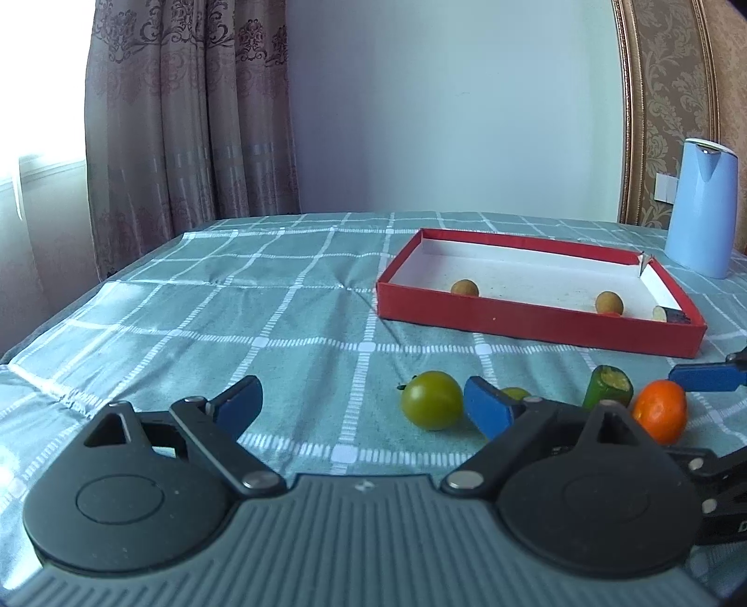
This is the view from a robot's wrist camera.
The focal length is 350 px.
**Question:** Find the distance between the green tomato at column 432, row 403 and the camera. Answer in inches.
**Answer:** 7.0 inches.

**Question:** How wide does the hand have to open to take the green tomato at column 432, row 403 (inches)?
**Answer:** 1.3 inches.

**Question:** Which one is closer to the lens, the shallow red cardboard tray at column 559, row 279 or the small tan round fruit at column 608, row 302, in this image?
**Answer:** The small tan round fruit.

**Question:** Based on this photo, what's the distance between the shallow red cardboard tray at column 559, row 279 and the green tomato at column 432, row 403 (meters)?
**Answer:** 0.278 meters.

